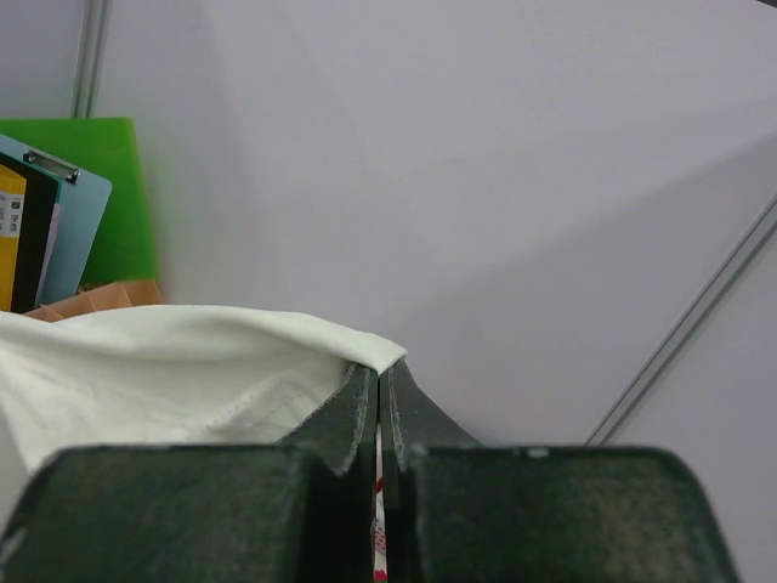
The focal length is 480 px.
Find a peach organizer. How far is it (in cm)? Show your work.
Location: (125, 294)
Edge pixels: (27, 312), (158, 289)
Size in pixels = √((158 - 27)² + (312 - 289)²) = 133 px
True size ≈ 25.8 cm
Distance from the camera = focal length · true size / size in pixels = 480 · 25.8 / 133 = 93.1 cm
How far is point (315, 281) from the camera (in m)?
0.94
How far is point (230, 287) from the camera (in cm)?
100.1
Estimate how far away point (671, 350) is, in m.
0.75
